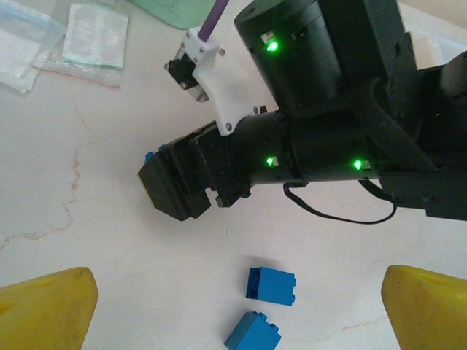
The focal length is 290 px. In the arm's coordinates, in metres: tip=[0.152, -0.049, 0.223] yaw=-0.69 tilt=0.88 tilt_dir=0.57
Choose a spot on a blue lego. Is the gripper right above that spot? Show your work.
Blue lego: at (253, 335)
Going straight down, the gripper lands at: (164, 286)
Gap right in the image ≈ 0.080 m
Gap up in the image ≈ -0.043 m
Image right, in the arm's axes = (cos(yaw), sin(yaw)) = (cos(-0.69), sin(-0.69)) = (0.771, -0.637)
Image up, in the arm's axes = (-sin(yaw), cos(yaw)) = (0.637, 0.771)
Move = gap right * image right + gap up * image up = 0.080 * (0.771, -0.637) + (-0.043) * (0.637, 0.771) = (0.034, -0.084) m
Goal = tip + move = (0.152, -0.049) + (0.034, -0.084) = (0.186, -0.133) m
Length of the move = sqrt(0.034^2 + (-0.084)^2) = 0.091 m
Lined up (within 0.02 m)? 0.091 >= 0.02, so no
